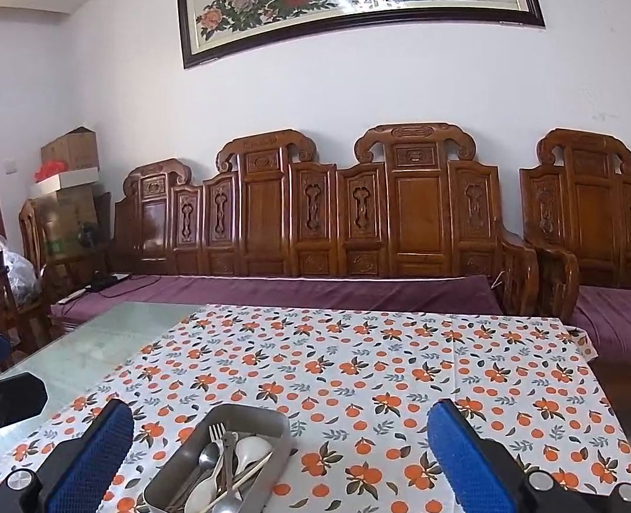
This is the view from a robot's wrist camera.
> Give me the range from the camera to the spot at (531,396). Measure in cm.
approximately 50.4cm
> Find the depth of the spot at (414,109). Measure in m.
approximately 1.465m
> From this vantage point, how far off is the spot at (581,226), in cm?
approximately 122.5cm
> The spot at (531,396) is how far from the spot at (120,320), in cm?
approximately 108.2cm
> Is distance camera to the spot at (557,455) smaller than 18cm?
no
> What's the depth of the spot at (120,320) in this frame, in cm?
approximately 98.1cm
